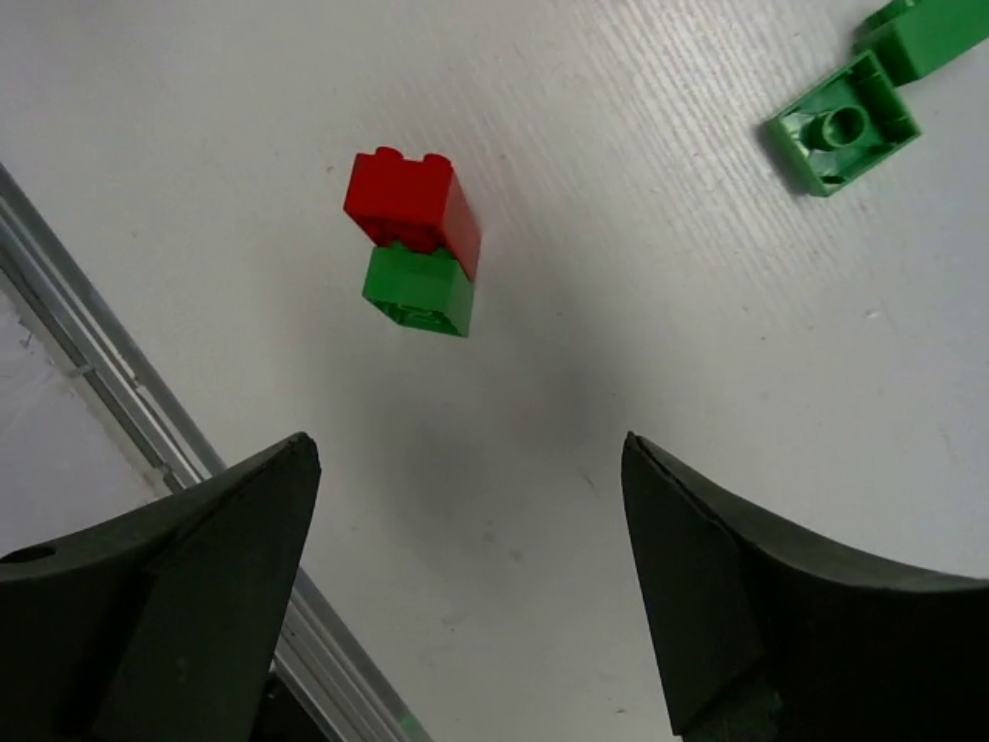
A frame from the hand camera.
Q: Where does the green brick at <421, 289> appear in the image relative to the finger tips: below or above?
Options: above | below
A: above
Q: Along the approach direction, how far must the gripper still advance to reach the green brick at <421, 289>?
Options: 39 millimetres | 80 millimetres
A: 80 millimetres
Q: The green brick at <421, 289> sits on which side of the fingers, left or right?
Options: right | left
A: left
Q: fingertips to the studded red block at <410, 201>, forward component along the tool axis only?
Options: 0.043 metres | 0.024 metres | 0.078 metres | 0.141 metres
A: 0.078 metres
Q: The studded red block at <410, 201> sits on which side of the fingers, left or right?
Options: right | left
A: left
